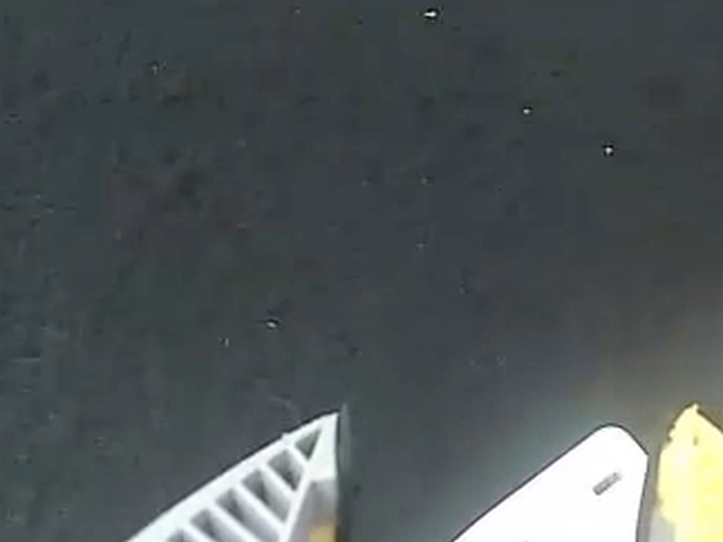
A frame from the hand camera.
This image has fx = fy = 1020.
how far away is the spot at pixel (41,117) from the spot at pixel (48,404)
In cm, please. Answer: 7.9 cm
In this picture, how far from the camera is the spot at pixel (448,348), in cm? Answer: 21.8 cm
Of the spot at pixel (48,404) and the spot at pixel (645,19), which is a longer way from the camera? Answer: the spot at pixel (645,19)
